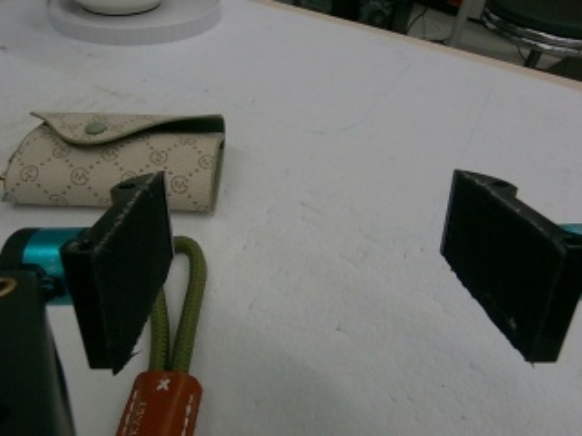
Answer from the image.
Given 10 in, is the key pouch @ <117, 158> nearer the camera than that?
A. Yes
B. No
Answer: A
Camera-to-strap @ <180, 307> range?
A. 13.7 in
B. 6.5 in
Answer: B
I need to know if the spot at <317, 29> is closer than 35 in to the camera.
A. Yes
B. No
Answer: A
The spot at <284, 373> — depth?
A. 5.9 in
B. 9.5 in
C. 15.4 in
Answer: A
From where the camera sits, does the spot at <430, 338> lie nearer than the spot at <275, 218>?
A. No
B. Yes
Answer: B
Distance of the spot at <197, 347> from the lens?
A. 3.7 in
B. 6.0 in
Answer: B
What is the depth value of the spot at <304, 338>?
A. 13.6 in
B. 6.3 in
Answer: B
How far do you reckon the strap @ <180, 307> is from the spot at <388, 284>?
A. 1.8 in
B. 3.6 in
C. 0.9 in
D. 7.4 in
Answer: B
